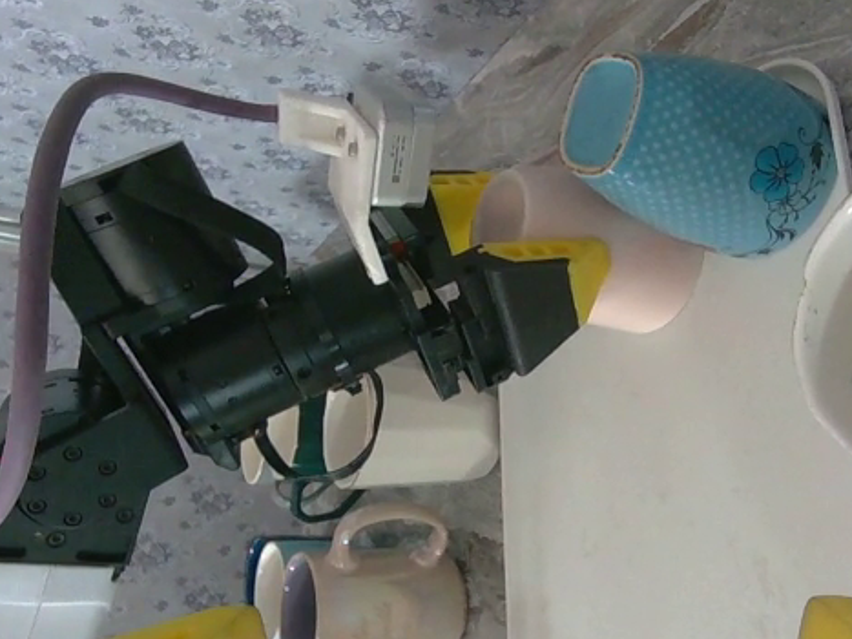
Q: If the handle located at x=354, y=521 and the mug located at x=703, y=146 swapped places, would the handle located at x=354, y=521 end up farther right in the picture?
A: Yes
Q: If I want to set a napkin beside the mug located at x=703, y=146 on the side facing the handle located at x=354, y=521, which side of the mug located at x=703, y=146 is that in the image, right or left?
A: Left
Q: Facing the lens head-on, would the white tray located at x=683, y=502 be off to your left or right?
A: Left
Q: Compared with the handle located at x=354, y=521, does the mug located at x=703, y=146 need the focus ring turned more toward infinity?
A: No
